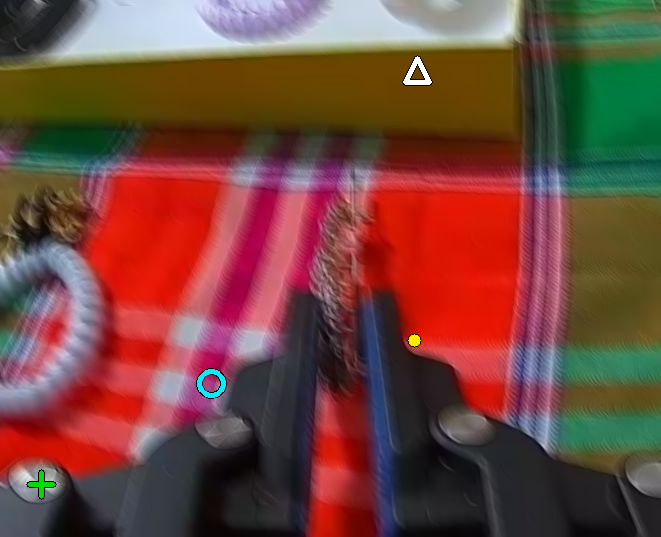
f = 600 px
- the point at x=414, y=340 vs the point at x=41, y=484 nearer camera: The point at x=41, y=484
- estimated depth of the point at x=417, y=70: 14.9 cm
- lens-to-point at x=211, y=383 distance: 14.3 cm
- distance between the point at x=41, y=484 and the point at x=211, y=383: 7.4 cm
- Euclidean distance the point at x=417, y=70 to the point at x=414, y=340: 6.9 cm
